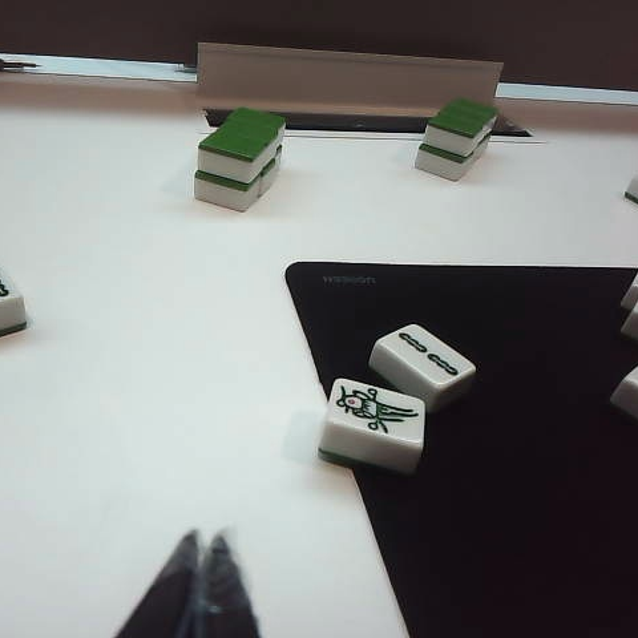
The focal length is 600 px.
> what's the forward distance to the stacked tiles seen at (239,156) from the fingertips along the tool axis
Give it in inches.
approx. 15.2 inches
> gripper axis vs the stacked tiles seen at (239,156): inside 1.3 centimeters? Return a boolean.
false
